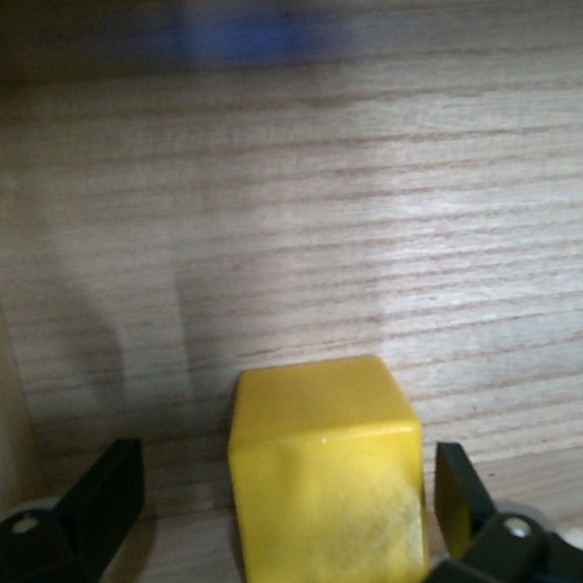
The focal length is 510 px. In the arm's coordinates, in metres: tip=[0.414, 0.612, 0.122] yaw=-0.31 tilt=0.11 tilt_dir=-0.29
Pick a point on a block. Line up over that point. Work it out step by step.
Block: pixel (324, 472)
Spot straight below the gripper: (294, 455)
Gap right in the picture ≈ 0.007 m
Gap up in the picture ≈ 0.012 m, ignoring height (the point only appears below the landing spot because of the viewpoint)
Picture right, in the arm's axes = (cos(yaw), sin(yaw)) = (cos(-0.31), sin(-0.31)) = (0.952, -0.305)
Picture up, in the arm's axes = (-sin(yaw), cos(yaw)) = (0.305, 0.952)
Move = gap right * picture right + gap up * picture up = 0.007 * (0.952, -0.305) + 0.012 * (0.305, 0.952) = (0.010, 0.009) m
Target = tip + move = (0.414, 0.612) + (0.010, 0.009) = (0.424, 0.621) m
Distance to move = sqrt(0.010^2 + 0.009^2) = 0.013 m
Lined up before the move (within 0.02 m)? 0.013 < 0.02, so yes
